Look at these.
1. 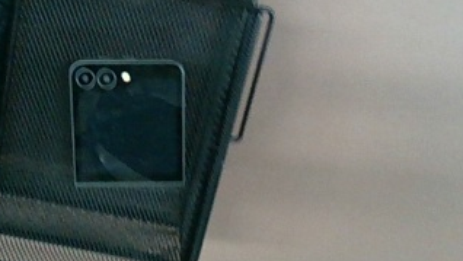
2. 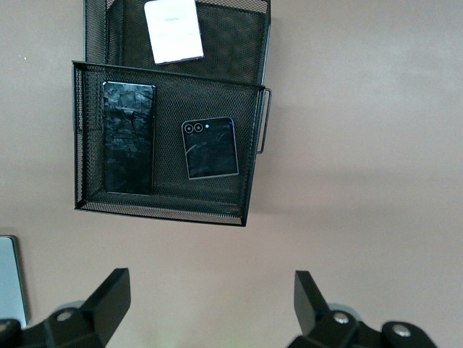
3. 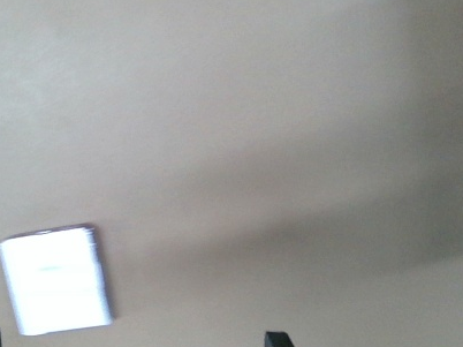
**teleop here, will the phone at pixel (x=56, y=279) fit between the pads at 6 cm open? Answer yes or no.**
no

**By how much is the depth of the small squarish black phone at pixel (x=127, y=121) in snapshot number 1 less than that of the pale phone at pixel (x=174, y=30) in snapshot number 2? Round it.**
8 cm

